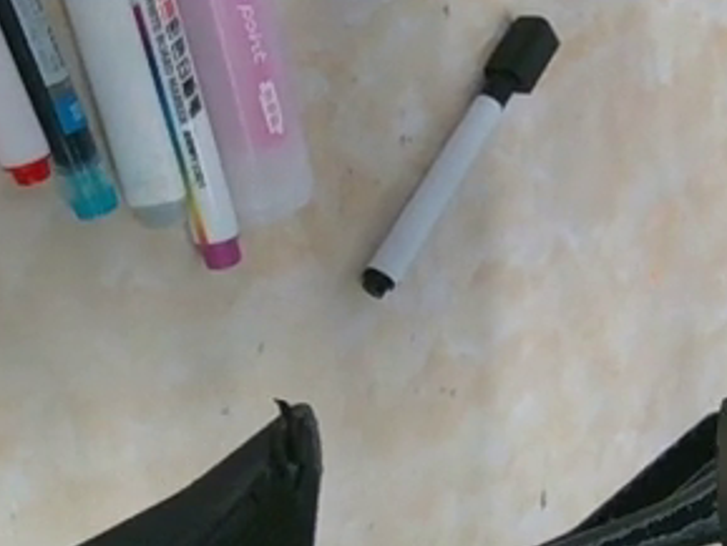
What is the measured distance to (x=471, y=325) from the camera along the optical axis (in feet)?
1.159

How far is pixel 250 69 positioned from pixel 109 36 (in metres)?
0.033

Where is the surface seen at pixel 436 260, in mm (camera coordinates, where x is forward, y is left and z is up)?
(336, -24, 4)

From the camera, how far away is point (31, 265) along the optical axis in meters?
0.242

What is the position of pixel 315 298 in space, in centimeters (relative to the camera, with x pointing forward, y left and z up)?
(30.2, 1.2, -0.7)

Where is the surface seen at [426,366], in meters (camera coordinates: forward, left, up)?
(0.339, -0.021, -0.029)

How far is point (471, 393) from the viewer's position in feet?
1.176

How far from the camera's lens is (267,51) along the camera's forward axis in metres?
0.259

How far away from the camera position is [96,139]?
0.799ft

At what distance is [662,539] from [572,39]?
235 mm

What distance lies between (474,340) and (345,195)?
7.8 cm

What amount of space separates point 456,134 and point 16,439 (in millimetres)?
152

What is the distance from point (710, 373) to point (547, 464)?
0.435ft

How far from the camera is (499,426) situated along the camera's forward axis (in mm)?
373

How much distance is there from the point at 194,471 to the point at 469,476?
0.115 metres

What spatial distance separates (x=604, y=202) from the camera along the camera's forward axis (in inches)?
15.81

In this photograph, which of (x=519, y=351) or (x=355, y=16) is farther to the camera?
(x=519, y=351)

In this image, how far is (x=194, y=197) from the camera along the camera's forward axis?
25.8 centimetres

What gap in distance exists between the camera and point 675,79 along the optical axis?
426 millimetres
